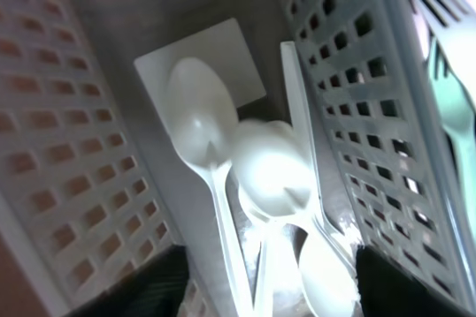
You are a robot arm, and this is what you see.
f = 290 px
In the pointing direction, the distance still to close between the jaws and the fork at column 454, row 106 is 3.4 inches.
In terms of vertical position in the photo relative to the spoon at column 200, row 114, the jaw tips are further down.
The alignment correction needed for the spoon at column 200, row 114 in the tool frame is 1.4 inches left and 1.0 inches up.
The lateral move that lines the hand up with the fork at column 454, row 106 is 4.2 inches right.
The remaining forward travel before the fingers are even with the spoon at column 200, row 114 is 3.0 inches.
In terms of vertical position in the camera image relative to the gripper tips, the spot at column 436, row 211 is further up.
